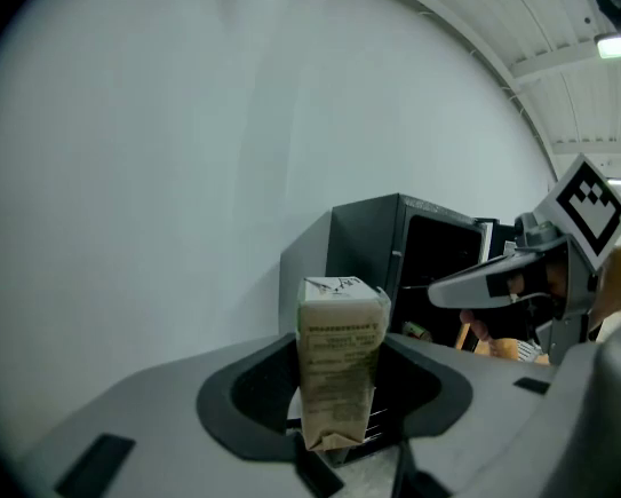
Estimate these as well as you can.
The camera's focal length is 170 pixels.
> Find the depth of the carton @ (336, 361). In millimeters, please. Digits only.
75
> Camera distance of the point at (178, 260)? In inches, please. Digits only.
18.1
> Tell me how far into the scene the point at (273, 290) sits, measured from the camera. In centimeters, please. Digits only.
55.3
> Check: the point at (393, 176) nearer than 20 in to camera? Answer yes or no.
No.
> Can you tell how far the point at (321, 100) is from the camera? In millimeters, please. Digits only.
534
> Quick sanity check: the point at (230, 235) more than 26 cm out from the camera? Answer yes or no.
Yes.
